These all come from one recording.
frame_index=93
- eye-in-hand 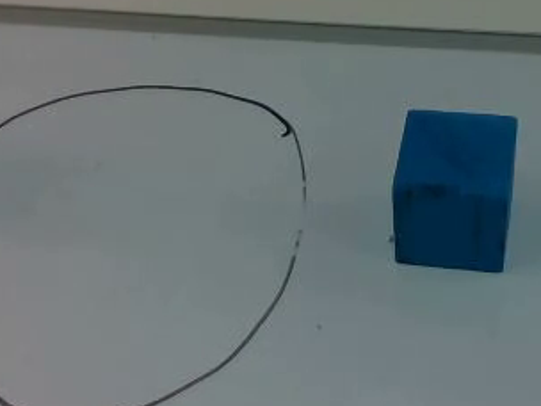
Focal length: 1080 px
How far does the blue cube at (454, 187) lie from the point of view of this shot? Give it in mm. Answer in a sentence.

The depth at the blue cube at (454, 187) is 442 millimetres.

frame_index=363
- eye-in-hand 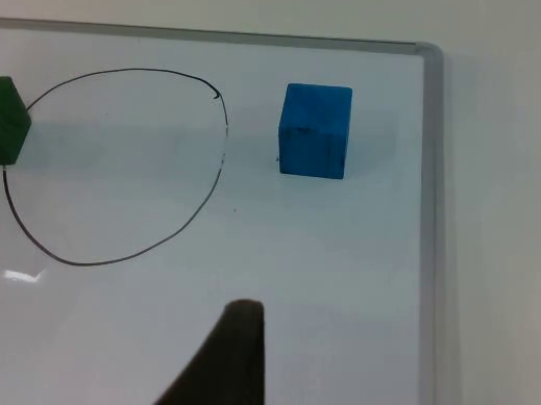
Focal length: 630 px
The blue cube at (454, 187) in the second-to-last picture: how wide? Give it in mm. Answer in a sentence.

Width-wise, the blue cube at (454, 187) in the second-to-last picture comes in at 48 millimetres.

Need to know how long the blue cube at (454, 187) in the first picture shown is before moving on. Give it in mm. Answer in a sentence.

The longest measurement of the blue cube at (454, 187) in the first picture shown is around 68 millimetres.

